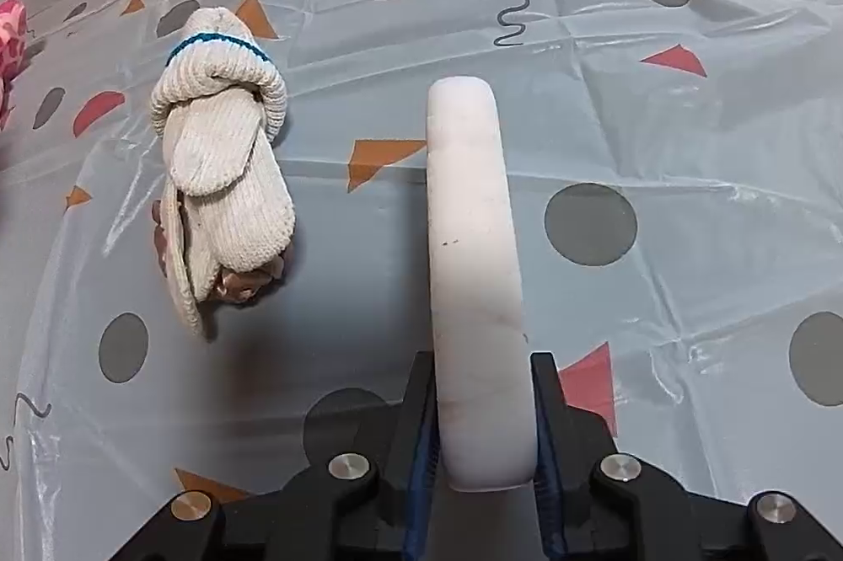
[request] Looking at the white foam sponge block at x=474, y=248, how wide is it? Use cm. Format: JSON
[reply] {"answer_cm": 1.8}
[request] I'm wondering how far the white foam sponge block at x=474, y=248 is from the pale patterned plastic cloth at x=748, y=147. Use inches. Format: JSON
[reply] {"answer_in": 5.2}
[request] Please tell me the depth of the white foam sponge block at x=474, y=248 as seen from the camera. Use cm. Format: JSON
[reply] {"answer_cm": 10.4}
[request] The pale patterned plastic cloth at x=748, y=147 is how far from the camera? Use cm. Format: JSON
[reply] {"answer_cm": 17.7}
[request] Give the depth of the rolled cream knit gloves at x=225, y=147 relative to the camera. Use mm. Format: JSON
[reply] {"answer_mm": 144}
